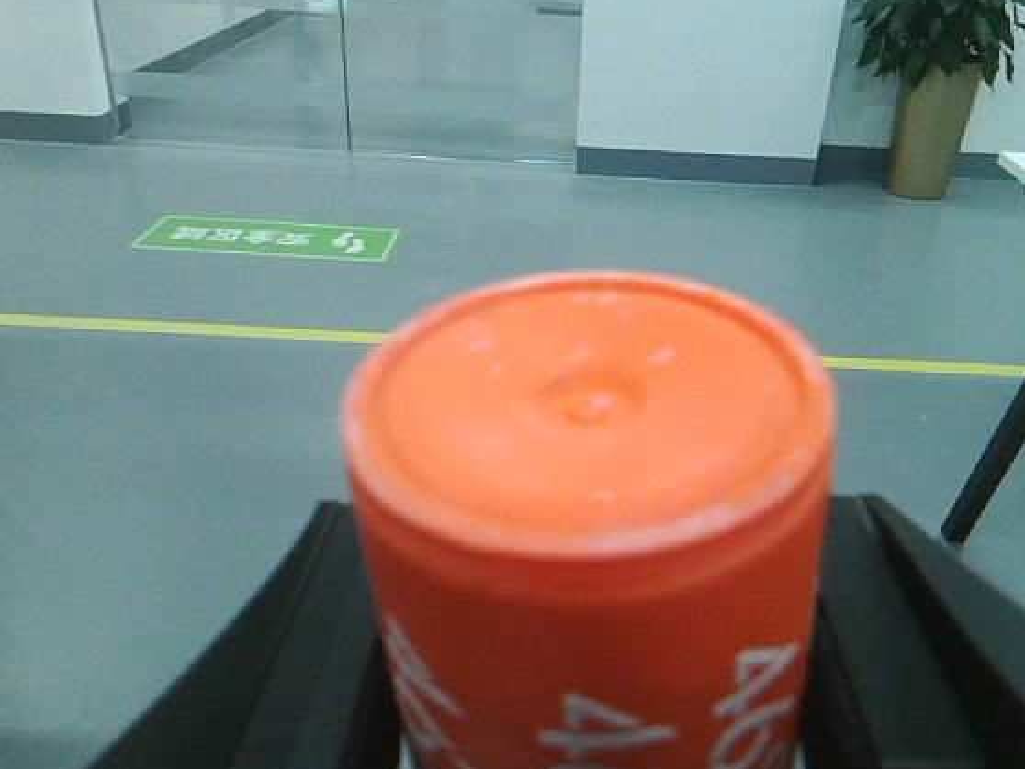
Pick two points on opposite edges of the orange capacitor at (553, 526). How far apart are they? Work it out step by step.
Actual size ~ 3.9 cm
Edge pixels: (359, 526), (822, 526)
Size in pixels = 822 - 359 = 463 px
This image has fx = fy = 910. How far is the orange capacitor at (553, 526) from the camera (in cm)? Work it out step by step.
Distance from the camera = focal length * actual size / size in pixels = 910 * 3.9 / 463 = 7.7 cm
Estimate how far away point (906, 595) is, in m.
0.090
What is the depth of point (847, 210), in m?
3.546
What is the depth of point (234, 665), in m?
0.080
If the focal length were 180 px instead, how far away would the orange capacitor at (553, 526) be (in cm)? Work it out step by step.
Distance from the camera = focal length * actual size / size in pixels = 180 * 3.9 / 463 = 1.5 cm
